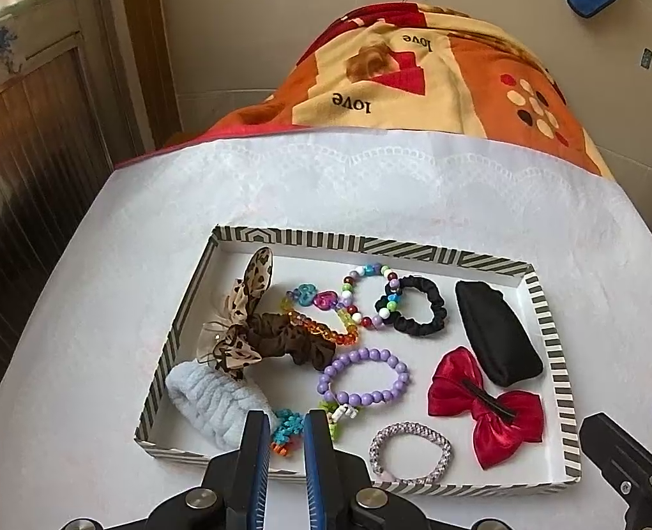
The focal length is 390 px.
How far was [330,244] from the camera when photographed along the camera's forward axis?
0.38 meters

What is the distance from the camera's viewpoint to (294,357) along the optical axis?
29.9 centimetres

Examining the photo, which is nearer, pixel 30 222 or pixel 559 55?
pixel 30 222

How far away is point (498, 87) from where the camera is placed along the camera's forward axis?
0.56m

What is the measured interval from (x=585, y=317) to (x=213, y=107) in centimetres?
78.4

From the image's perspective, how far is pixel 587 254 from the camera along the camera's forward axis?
0.44m

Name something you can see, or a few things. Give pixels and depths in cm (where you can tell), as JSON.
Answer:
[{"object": "striped tray", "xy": [546, 334], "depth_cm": 32.0}, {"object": "small multicoloured bead bracelet", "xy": [284, 431]}, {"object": "pale blue scrunchie", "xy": [211, 400], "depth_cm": 24.7}, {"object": "purple bead bracelet", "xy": [364, 379]}]

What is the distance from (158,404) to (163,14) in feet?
2.45

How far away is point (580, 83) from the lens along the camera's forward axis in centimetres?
64.6

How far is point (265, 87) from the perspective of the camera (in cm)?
75.4

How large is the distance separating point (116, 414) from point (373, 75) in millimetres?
542

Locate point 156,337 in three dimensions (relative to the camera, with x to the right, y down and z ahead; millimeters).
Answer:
(-150, 62, 321)

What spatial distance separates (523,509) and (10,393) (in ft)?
1.49

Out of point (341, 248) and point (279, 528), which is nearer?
point (279, 528)

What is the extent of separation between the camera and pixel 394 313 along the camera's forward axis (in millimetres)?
342

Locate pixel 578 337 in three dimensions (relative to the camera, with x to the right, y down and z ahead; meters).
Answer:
(0.273, 0.066, 0.353)

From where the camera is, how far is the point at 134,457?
0.24 m

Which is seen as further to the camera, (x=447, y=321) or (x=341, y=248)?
(x=341, y=248)
